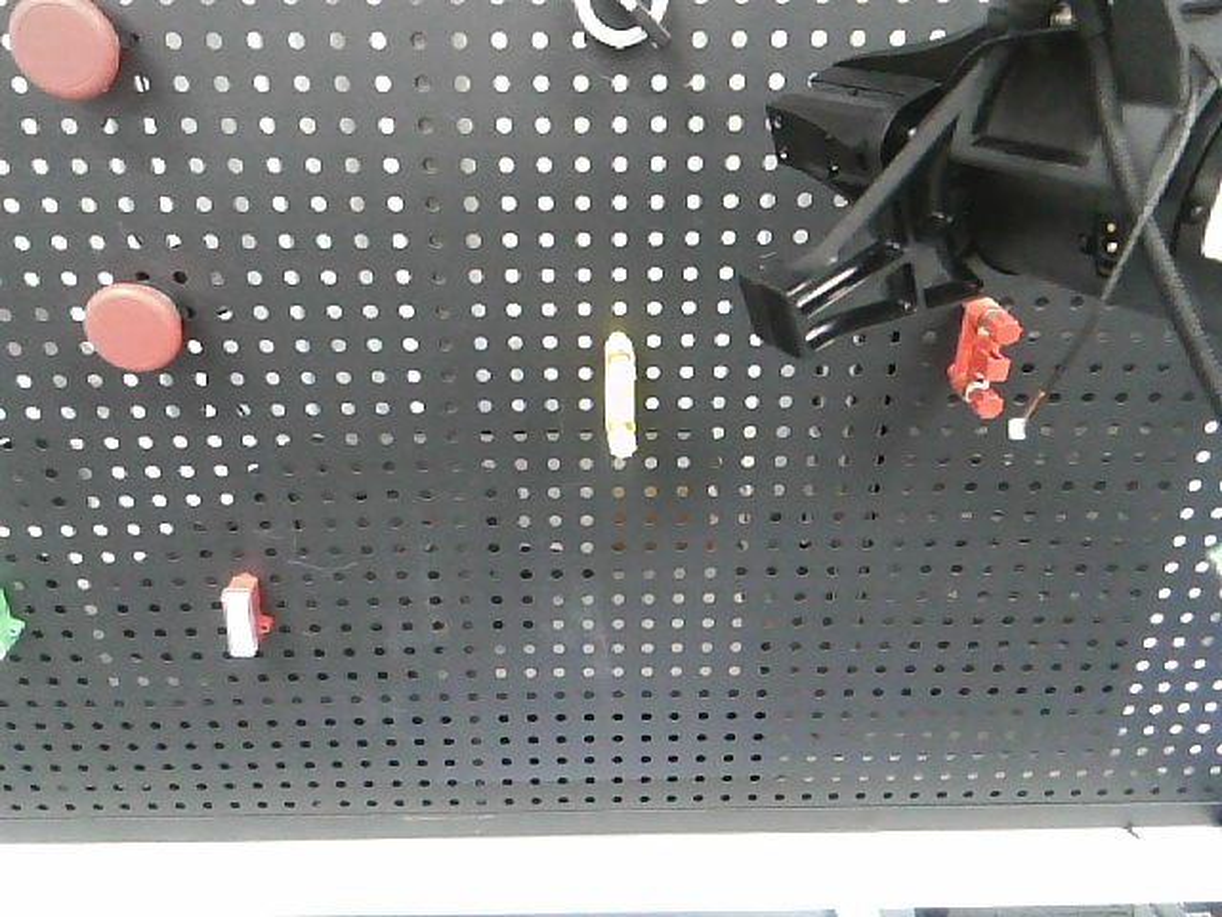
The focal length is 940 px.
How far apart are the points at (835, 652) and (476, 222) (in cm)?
29.1
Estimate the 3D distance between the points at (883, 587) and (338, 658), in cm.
29.1
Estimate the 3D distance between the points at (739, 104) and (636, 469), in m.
0.172
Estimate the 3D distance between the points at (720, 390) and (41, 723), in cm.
41.4
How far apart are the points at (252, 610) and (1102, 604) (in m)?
0.438
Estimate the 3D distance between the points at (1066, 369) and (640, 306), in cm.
20.2
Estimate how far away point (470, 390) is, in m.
0.438
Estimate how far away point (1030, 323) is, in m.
0.431
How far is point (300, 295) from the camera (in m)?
0.412
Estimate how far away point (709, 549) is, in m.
0.477
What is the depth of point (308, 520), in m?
0.465
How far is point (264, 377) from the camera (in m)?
0.430
